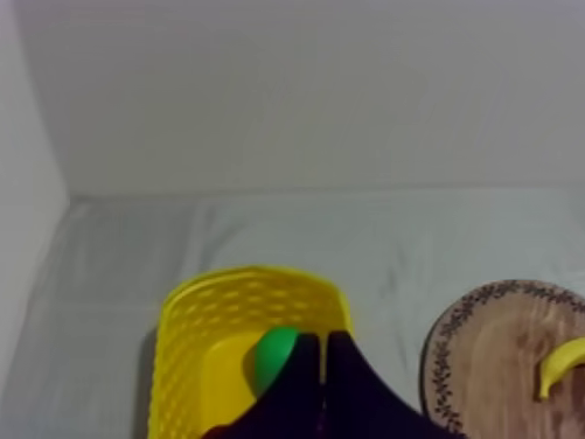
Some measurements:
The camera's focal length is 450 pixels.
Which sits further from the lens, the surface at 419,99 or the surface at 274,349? surface at 419,99
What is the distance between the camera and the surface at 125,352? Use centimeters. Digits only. 51.6
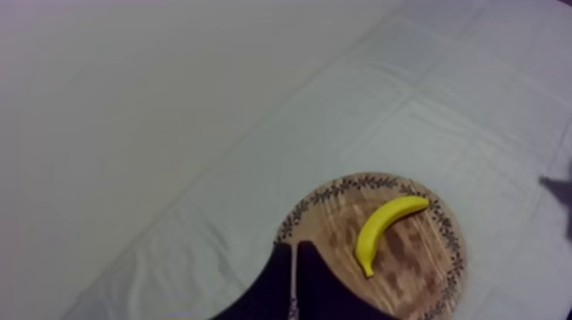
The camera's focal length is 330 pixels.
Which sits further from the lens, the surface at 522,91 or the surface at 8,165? surface at 522,91
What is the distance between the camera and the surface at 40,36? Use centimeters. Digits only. 35.5
